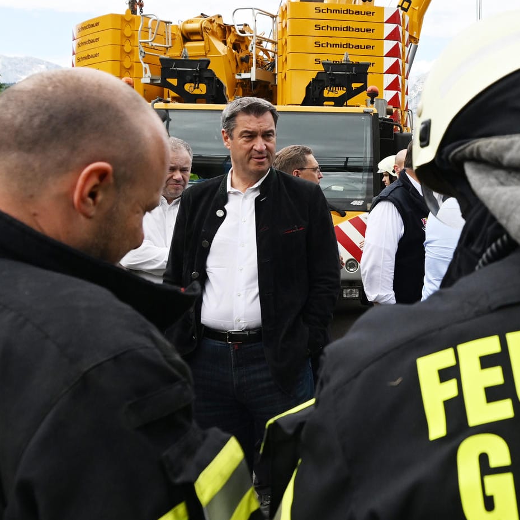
How much distance separates the camera from the spot at pixel 275,391?
Answer: 4.22 m
How far back from the lens is the man in white dress shirt near 396,242?
Answer: 4.96 m
Tell me how far into the scene the spot at pixel 231,509 sits, measured from the camera.
Answer: 2.38 m
Give me the direct distance from the man in white dress shirt near 396,242 to the spot at pixel 231,509.
Answer: 2.74 m
Would the spot at pixel 133,146 be more than 1.2 m from the camera in this shot? Yes or no?
Answer: yes
How far does the camera sit from the spot at pixel 406,335?
Answer: 2.22 m
